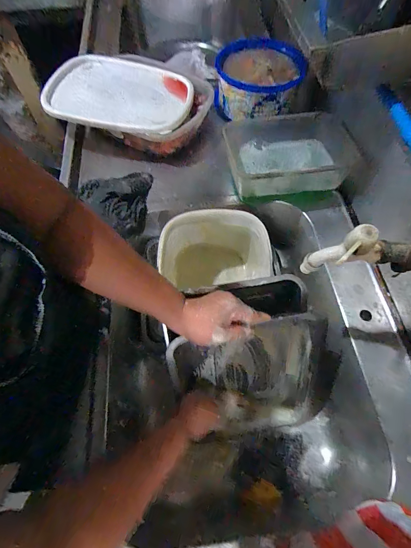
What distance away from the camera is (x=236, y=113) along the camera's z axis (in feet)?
2.439

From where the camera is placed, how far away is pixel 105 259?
382 mm

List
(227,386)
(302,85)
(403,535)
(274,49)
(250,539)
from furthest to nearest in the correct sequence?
(274,49), (302,85), (227,386), (250,539), (403,535)

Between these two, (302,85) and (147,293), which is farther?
(302,85)

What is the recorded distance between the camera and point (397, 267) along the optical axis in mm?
376

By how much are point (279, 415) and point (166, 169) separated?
0.635 metres

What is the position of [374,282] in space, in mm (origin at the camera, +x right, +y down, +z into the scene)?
(336, 16, 572)

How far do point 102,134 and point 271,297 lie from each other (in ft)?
1.864

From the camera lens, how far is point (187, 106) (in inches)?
27.39

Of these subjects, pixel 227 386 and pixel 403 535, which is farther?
pixel 227 386

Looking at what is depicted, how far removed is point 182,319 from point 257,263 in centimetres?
35.2

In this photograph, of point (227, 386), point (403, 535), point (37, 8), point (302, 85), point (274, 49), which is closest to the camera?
point (403, 535)

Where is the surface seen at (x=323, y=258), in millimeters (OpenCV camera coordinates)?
(144, -19, 351)

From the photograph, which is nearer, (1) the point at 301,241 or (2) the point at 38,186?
(2) the point at 38,186

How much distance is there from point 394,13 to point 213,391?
0.692 metres

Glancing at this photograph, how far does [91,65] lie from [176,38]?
560 millimetres

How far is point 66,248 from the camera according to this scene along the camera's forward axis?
36.5 cm

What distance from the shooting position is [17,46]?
124.5 cm

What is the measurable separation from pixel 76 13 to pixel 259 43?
3.037ft

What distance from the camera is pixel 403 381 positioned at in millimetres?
467

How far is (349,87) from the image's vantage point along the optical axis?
586 millimetres

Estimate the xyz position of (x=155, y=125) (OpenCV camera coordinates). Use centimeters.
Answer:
(-11.2, -32.9, 63.8)

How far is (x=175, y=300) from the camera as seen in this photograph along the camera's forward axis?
0.403 m
